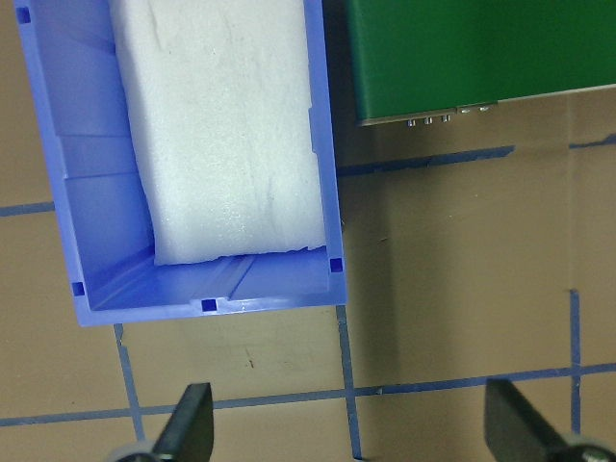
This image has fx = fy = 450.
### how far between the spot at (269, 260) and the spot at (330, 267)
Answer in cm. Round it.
11cm

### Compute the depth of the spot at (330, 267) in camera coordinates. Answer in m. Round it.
0.32m

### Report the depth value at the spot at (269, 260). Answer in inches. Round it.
17in

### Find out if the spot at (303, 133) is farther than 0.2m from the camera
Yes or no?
yes

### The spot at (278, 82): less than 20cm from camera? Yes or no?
no

